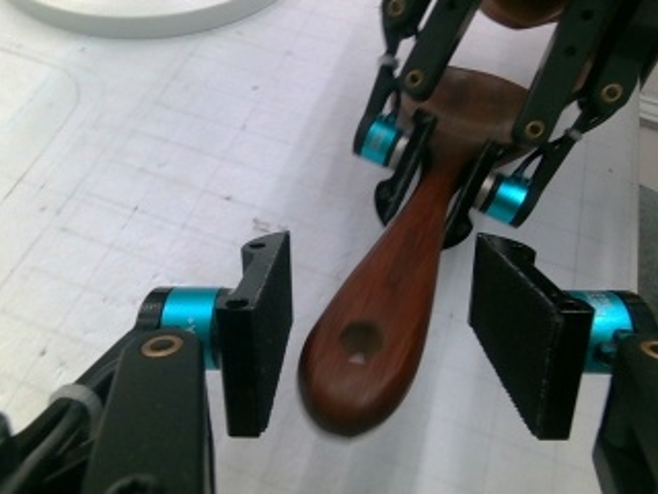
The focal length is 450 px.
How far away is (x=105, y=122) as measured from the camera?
0.724 ft

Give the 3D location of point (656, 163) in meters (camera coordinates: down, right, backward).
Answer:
(-0.195, 0.768, -1.019)

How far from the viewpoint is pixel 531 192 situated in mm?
142

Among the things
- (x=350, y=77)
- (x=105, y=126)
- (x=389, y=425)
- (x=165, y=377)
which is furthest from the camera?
(x=350, y=77)

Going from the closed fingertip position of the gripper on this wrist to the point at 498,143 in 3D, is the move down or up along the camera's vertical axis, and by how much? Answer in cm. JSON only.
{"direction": "up", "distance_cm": 4.3}

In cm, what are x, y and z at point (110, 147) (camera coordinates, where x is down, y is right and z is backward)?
(-4.7, -10.4, -21.4)

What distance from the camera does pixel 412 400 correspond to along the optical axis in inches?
6.49

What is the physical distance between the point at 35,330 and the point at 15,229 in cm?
4.9

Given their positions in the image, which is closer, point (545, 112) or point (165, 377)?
point (165, 377)

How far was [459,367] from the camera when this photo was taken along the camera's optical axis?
171 mm

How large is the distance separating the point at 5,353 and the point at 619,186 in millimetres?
276

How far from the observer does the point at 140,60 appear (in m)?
0.241

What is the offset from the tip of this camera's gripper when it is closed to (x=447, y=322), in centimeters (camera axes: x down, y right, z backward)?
(2.3, 3.5, -6.6)

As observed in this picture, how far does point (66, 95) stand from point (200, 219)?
10.5cm

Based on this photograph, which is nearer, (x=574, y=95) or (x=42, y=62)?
(x=574, y=95)

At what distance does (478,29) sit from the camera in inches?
10.39

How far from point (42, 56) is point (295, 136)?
14.6 cm

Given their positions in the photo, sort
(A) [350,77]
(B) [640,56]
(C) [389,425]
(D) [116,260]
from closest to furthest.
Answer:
(B) [640,56]
(C) [389,425]
(D) [116,260]
(A) [350,77]

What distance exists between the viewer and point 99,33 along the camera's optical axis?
246 millimetres

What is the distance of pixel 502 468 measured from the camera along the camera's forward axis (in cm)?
15.5

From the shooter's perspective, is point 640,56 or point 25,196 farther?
point 25,196

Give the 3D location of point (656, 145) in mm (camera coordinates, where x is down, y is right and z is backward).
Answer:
(-244, 786, -1042)

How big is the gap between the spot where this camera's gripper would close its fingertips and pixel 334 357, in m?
0.034

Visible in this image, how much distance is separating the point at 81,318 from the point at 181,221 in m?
0.055

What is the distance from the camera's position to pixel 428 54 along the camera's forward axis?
138 mm

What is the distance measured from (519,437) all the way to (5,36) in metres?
0.319

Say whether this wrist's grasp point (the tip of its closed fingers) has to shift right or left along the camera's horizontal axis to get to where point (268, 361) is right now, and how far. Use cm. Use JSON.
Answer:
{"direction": "left", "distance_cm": 2.3}
